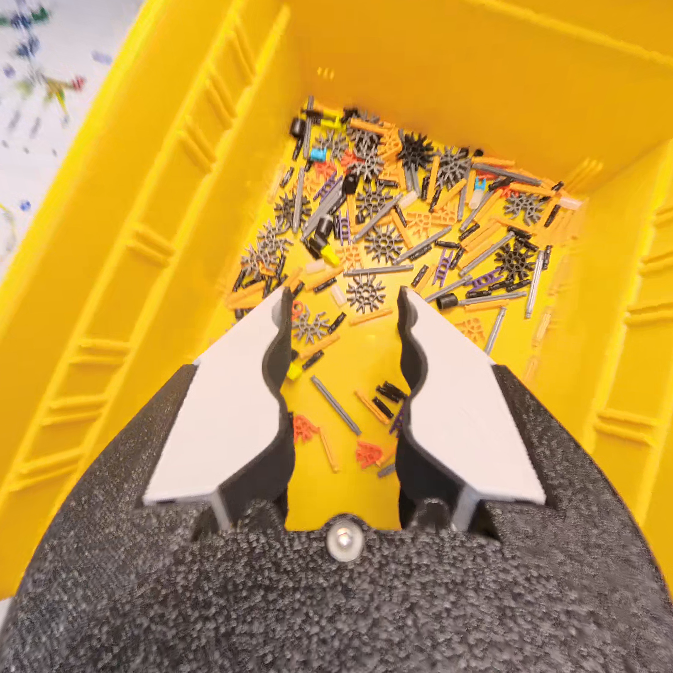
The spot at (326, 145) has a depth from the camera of 0.199 metres.
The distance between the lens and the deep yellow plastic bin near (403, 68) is 0.164 metres.
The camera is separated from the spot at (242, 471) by 0.067 metres.
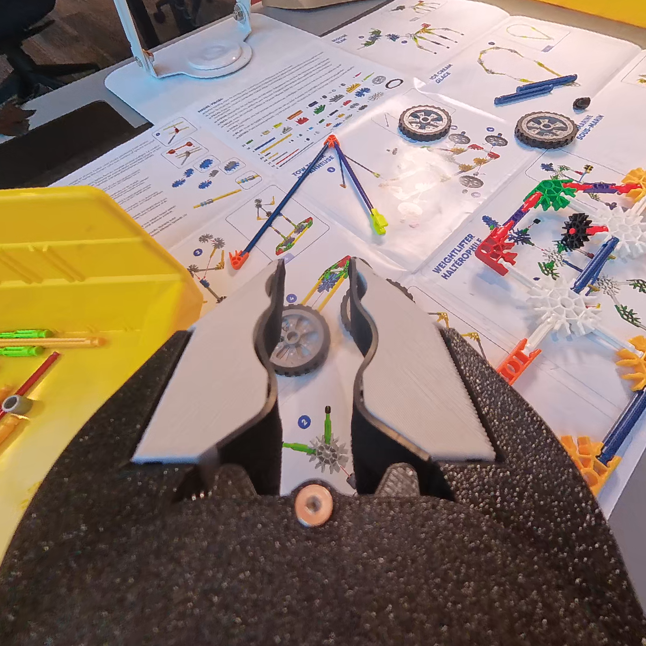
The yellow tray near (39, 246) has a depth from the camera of 0.147 metres.
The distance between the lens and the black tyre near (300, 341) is 0.196 metres.
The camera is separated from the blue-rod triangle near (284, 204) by 0.249 metres.
